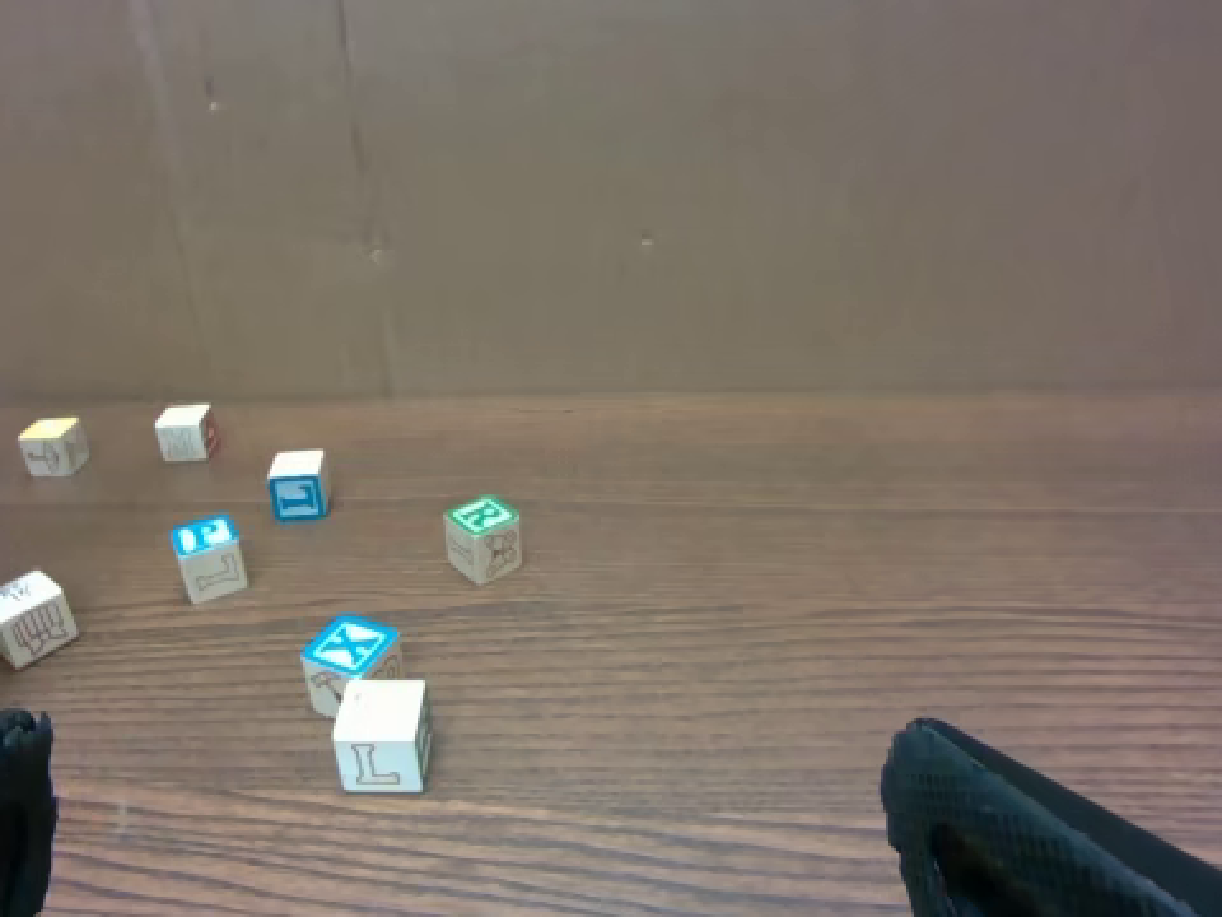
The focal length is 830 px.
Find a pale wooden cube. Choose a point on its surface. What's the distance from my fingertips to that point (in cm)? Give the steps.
Where the fingertips would meet: pixel (490, 758), depth ≈ 9.5 cm
Pale wooden cube: pixel (383, 722), depth ≈ 30.0 cm
Ahead = object depth - fingertip depth = 30.0 - 9.5 = 20.5 cm
Right of the fingertips ≈ -3.9 cm
Down from the fingertips ≈ 6.2 cm
Distance = sqrt(ahead^2 + right^2 + down^2) = sqrt(20.5^2 + (-3.9)^2 + 6.2^2) = 21.8 cm
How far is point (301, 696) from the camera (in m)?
0.36
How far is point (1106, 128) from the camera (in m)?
0.51
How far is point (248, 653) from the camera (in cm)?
38.4
